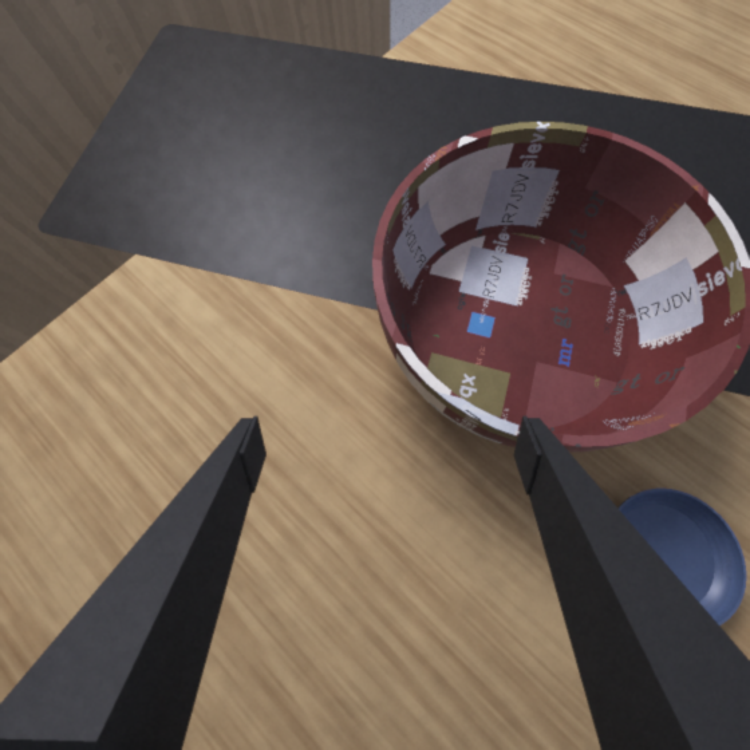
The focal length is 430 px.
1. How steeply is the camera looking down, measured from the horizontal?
71°
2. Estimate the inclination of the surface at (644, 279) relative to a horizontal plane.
67°
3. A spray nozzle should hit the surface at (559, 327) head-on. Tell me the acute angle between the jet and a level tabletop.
90°
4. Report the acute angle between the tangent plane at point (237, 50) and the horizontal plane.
0°
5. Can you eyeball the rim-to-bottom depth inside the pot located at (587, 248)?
6.6 cm
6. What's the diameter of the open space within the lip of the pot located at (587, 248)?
16.6 cm
